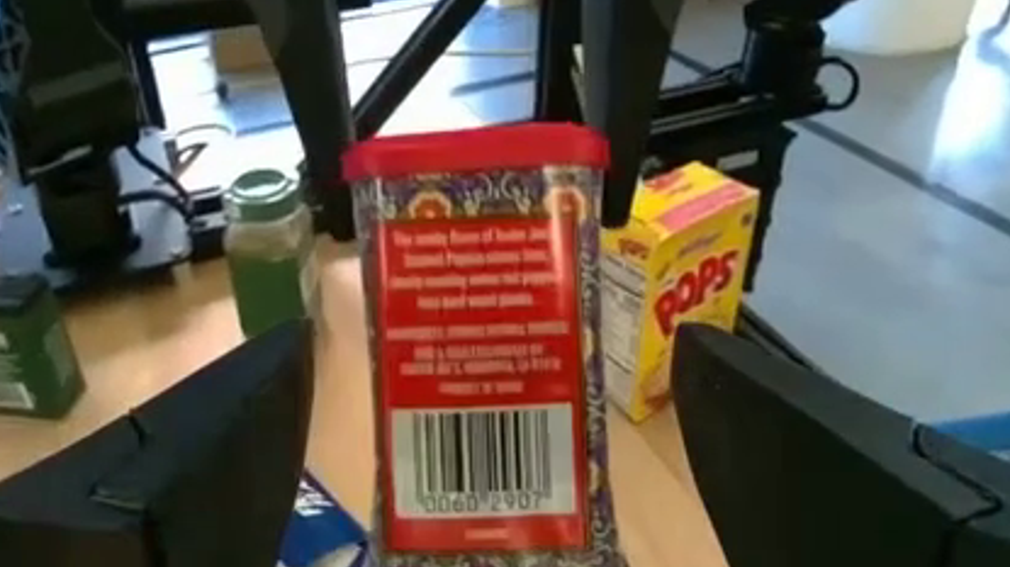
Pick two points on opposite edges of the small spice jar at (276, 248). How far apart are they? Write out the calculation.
Real size: about 4.9 cm
Opposite edges: (226, 258), (312, 242)
Size in the image = sqrt((312 - 226)^2 + (258 - 242)^2) = 87 px
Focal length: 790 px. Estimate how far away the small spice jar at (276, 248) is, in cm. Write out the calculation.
Distance from the camera = focal length * real size / size in the image = 790 * 4.9 / 87 = 44.5 cm
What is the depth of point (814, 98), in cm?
71.7
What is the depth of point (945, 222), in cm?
209.2
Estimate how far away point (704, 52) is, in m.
2.965
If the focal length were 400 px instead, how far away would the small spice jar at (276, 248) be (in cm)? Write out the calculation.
Distance from the camera = focal length * real size / size in the image = 400 * 4.9 / 87 = 22.5 cm
